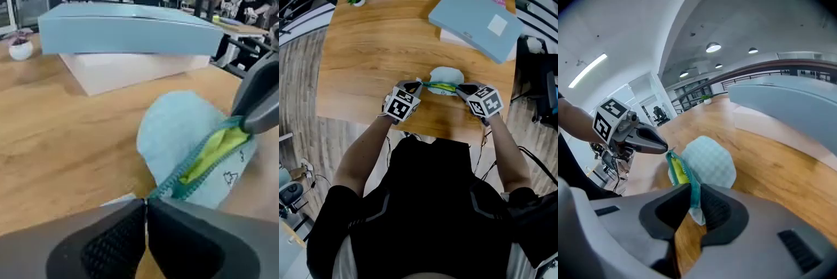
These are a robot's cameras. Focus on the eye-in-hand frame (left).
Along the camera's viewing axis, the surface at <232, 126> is 170 mm out.
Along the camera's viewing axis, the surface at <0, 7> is 3612 mm out.
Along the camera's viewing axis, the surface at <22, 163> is 172 mm out.
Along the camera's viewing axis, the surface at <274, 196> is 165 mm out.
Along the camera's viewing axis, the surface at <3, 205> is 138 mm out.
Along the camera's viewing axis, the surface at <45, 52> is 227 mm out.
